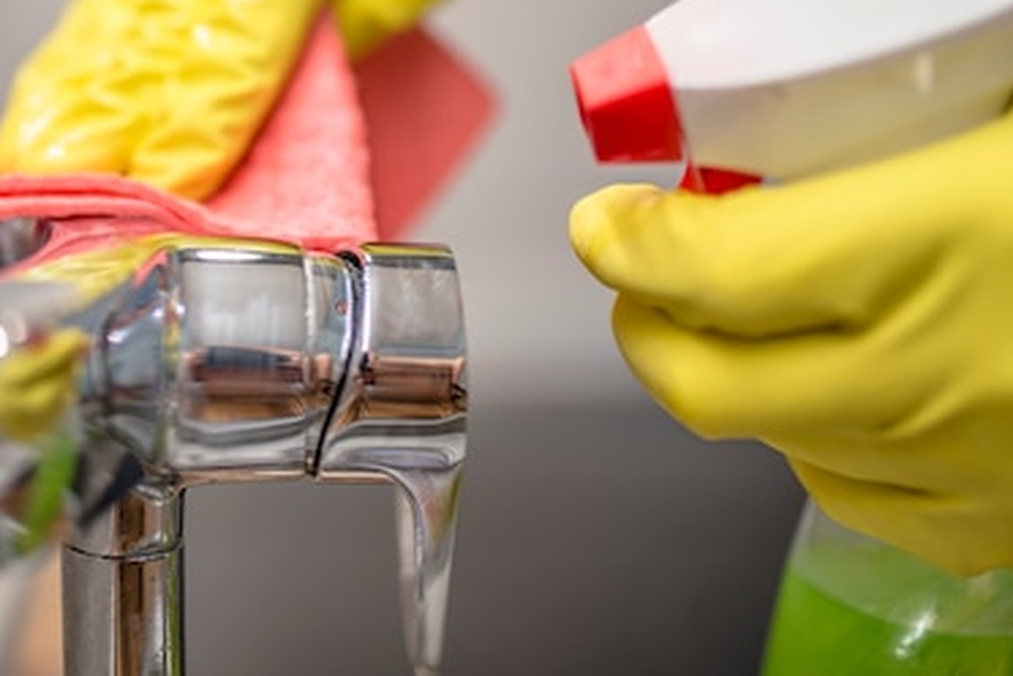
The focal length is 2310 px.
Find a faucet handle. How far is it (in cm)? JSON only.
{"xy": [407, 423], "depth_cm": 48.0}
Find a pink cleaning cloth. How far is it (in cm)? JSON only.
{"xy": [287, 170], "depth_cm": 67.8}
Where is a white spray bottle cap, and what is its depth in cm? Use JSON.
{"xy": [845, 42], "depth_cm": 46.8}
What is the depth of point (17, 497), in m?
0.42
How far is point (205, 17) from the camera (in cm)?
72.1
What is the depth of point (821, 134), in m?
0.48
